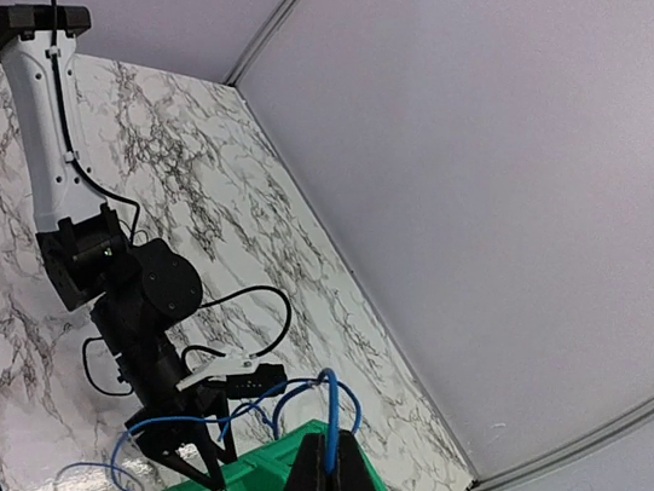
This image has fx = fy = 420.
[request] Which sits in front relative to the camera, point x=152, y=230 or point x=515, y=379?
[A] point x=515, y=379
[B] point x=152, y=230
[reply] [B]
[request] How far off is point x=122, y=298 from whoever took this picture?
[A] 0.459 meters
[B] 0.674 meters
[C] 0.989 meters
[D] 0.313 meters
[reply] [D]
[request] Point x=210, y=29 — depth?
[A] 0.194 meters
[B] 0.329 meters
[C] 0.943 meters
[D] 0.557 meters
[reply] [C]
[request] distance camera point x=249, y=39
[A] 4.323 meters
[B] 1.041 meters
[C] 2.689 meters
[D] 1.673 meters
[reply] [B]
